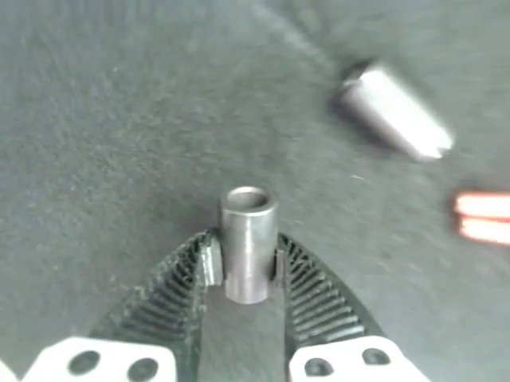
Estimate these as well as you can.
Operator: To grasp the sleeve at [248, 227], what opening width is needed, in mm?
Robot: 18 millimeters
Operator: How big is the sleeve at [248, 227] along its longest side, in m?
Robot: 0.041 meters
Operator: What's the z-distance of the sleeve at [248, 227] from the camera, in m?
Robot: 0.115 meters
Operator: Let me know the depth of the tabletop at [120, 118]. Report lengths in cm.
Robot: 14.6 centimeters
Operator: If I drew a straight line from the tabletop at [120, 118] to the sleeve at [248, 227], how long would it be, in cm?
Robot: 7.2 centimeters
